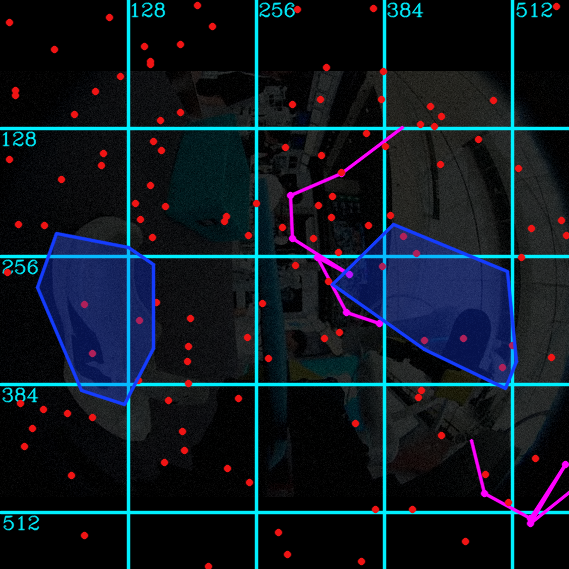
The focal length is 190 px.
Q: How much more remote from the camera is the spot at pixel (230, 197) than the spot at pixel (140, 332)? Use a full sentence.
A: The additional distance from the camera to the spot at pixel (230, 197), beyond the spot at pixel (140, 332), is 0.53 m.
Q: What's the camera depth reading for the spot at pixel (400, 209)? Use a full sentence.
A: The camera sees the spot at pixel (400, 209) at a depth of 4.59 m.
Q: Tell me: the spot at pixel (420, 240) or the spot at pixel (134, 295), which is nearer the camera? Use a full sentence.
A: When the spot at pixel (420, 240) and the spot at pixel (134, 295) are compared by distance to the camera, the closer is the spot at pixel (134, 295).
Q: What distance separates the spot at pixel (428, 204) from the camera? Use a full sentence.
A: By my estimate, the spot at pixel (428, 204) is 3.74 m from the camera.
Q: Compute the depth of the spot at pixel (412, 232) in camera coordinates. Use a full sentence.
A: The spot at pixel (412, 232) is at a depth of 4.55 m.
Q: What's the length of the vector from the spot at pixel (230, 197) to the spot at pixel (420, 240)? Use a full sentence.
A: The spot at pixel (230, 197) and the spot at pixel (420, 240) sit about 5.71 m from each other.
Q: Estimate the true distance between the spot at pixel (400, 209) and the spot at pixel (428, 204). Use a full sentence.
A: In the real scene, the spot at pixel (400, 209) and the spot at pixel (428, 204) are separated by 0.98 m, point to point.
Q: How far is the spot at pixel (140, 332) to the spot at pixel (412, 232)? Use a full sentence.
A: The spot at pixel (140, 332) and the spot at pixel (412, 232) are 6.24 m apart.
